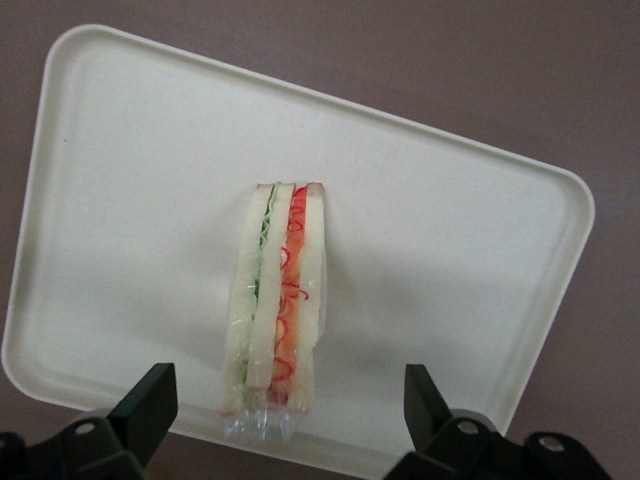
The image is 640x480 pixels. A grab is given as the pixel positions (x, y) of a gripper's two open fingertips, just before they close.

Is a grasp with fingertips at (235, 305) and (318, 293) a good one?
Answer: No

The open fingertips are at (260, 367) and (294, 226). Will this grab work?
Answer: No

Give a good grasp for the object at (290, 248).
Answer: [[212, 295], [338, 301]]

